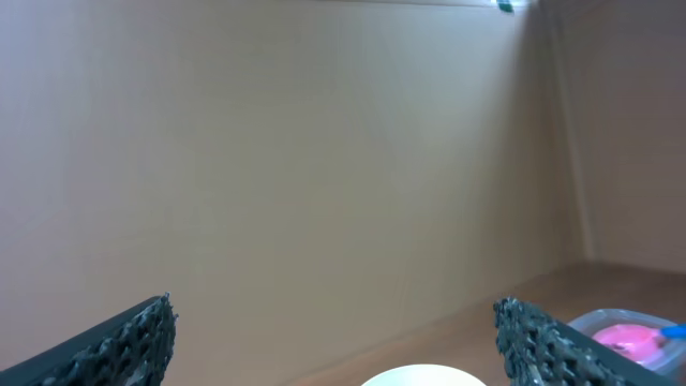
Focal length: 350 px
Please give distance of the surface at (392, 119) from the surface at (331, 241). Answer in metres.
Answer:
0.29 meters
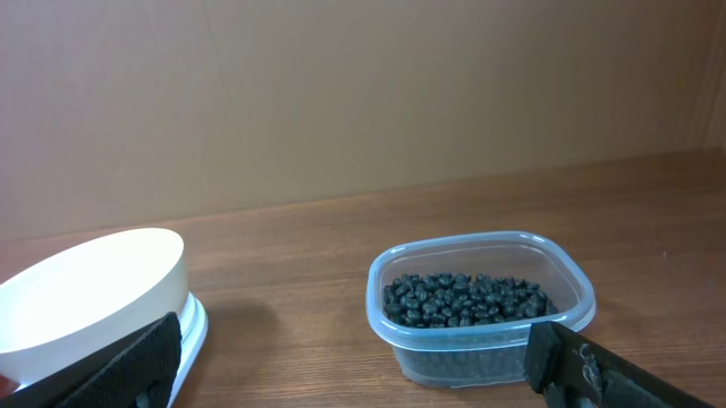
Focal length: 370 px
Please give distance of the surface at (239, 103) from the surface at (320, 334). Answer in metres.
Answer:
0.39 meters
